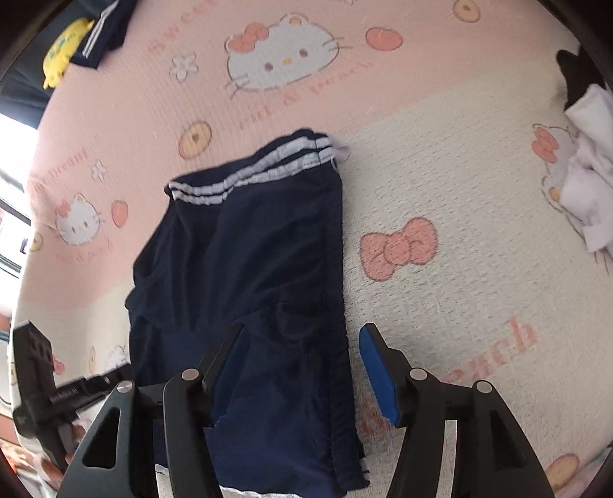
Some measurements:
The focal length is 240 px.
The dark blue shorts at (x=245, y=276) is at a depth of 17 centimeters.
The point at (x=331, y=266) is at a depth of 16 centimeters.
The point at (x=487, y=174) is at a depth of 14 centimeters.
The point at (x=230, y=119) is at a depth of 29 centimeters.
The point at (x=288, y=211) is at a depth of 17 centimeters.
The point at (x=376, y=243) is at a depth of 16 centimeters.
